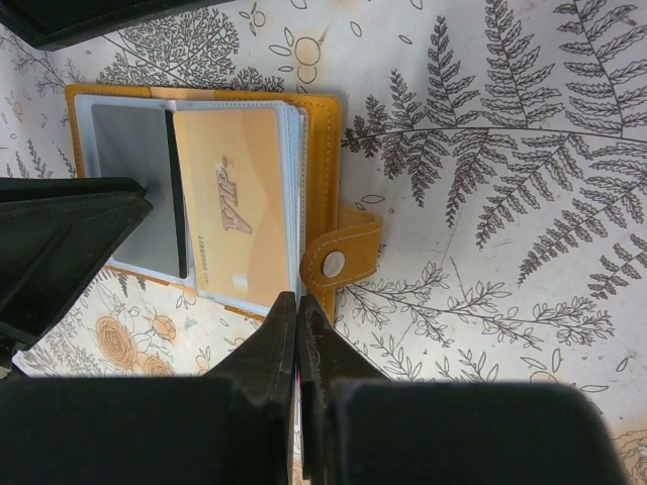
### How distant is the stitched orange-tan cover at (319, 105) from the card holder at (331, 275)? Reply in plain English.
Best guess: 2.5 inches.

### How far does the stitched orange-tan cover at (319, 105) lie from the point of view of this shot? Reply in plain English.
6.3 inches from the camera.

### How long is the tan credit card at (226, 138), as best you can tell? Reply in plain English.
I make the tan credit card at (226, 138) about 3.3 inches.

